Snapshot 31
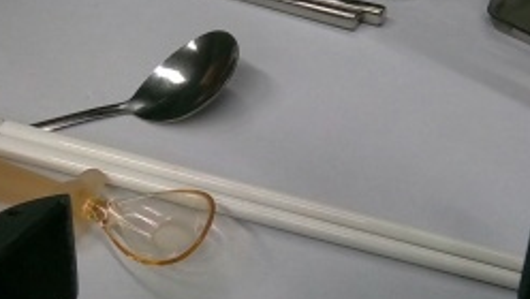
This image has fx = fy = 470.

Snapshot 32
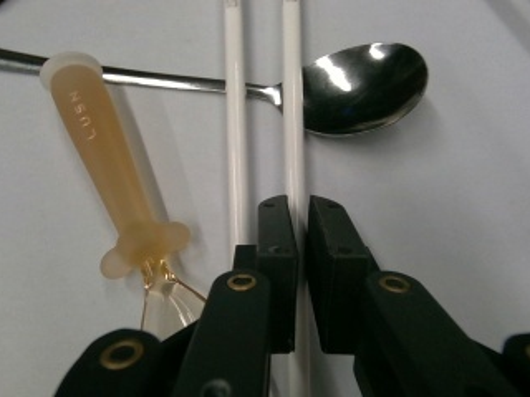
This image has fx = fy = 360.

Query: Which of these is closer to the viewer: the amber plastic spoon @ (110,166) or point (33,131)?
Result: amber plastic spoon @ (110,166)
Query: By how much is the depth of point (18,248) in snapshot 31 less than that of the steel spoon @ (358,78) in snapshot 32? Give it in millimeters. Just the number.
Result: 49
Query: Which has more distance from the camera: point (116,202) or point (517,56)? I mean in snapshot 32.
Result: point (517,56)
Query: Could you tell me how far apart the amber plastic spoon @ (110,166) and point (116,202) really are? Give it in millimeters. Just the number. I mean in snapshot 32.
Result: 12
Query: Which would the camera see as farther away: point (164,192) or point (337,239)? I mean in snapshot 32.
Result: point (164,192)
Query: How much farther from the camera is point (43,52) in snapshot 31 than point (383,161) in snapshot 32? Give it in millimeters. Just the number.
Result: 104
